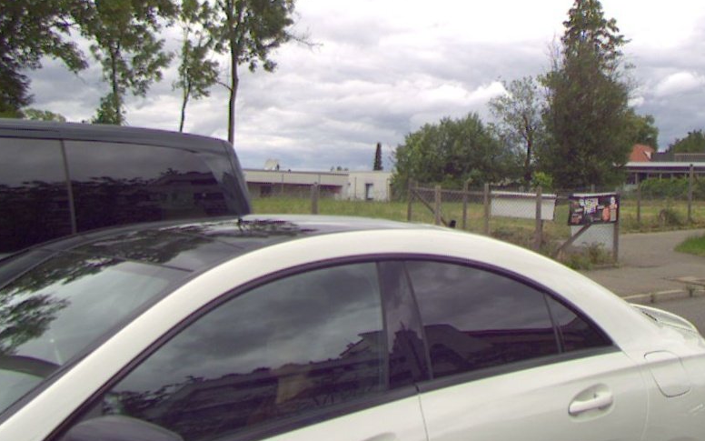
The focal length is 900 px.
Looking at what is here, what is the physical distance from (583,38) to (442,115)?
10.4 meters

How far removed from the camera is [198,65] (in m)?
40.6

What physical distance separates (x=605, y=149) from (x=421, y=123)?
13.3 meters

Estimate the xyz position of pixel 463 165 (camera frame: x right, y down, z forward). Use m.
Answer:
(7.26, -3.45, 58.68)

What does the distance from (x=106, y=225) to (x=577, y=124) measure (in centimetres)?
5919

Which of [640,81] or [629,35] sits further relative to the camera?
[629,35]

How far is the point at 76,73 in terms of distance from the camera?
25186mm

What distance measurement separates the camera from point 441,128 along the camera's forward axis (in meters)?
56.8

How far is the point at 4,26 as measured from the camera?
2674cm

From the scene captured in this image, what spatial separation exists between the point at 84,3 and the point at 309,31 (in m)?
9.01

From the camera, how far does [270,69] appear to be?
111 feet

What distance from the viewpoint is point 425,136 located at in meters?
57.6

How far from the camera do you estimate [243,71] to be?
33285 mm

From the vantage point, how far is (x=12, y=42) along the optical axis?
84.9 feet

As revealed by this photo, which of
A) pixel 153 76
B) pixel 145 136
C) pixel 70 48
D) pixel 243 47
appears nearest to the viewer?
pixel 145 136

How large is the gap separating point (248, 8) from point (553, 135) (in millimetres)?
32414

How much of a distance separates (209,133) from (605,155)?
58866 mm

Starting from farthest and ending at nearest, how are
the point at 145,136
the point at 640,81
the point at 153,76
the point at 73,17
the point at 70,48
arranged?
the point at 640,81 → the point at 153,76 → the point at 73,17 → the point at 70,48 → the point at 145,136

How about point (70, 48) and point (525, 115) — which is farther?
point (525, 115)

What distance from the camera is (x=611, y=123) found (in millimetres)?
60753

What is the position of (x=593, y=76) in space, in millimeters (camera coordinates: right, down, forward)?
(17747, -10169, 65784)

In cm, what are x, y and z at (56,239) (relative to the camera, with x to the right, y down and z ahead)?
(-100, 6, 308)

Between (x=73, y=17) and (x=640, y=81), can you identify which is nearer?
(x=73, y=17)
